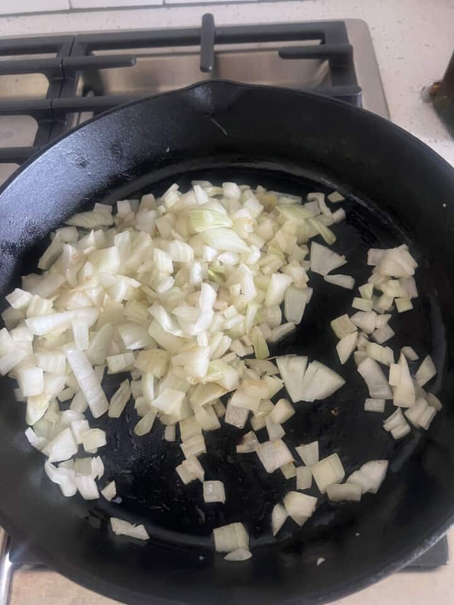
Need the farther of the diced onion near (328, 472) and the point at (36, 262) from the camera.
point at (36, 262)

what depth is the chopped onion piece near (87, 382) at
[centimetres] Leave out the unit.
43.2

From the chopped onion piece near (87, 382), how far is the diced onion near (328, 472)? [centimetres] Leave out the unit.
14.5

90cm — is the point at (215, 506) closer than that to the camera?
yes

